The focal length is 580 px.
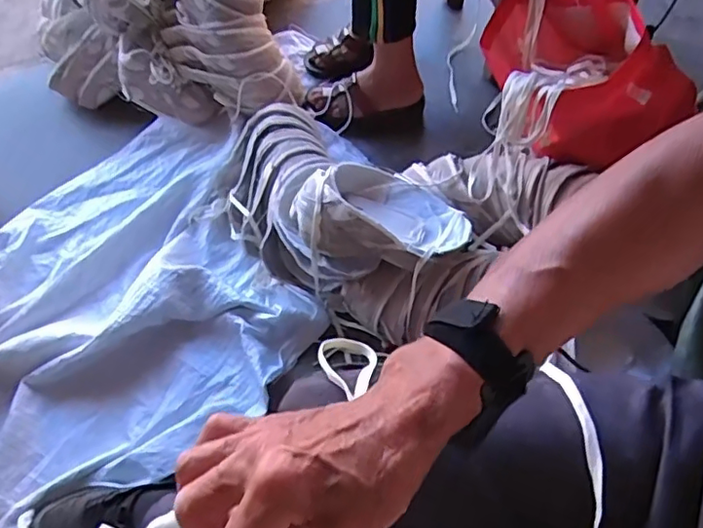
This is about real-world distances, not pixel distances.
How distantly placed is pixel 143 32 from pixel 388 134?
0.513 m

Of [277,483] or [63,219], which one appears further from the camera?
[63,219]

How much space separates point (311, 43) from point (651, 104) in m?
0.759

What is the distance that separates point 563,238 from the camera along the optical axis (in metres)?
0.314

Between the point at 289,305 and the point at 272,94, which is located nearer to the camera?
the point at 289,305

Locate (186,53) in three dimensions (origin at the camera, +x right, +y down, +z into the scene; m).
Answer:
(-0.309, -0.394, 1.094)

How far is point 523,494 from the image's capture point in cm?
39.8

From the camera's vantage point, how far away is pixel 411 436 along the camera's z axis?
0.294m

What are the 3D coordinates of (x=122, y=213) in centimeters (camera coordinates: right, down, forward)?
(-43.0, -9.4, 109.7)

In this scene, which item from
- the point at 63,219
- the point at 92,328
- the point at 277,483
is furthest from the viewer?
the point at 63,219

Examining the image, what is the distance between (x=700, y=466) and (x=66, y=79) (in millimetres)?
1260

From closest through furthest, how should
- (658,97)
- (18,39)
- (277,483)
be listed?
(277,483)
(658,97)
(18,39)

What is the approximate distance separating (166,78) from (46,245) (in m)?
0.381

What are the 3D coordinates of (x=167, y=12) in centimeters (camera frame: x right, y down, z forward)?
(-34.7, -47.6, 110.6)

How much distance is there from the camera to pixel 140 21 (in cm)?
110.5

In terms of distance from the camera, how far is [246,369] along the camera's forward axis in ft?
3.034

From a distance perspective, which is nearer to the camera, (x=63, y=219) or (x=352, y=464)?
(x=352, y=464)

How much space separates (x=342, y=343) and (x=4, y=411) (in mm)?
726

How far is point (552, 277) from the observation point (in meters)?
0.309

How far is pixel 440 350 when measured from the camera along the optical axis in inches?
12.35

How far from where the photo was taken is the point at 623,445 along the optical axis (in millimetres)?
397

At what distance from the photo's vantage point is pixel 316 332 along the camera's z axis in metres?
0.924

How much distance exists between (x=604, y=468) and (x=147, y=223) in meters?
0.877
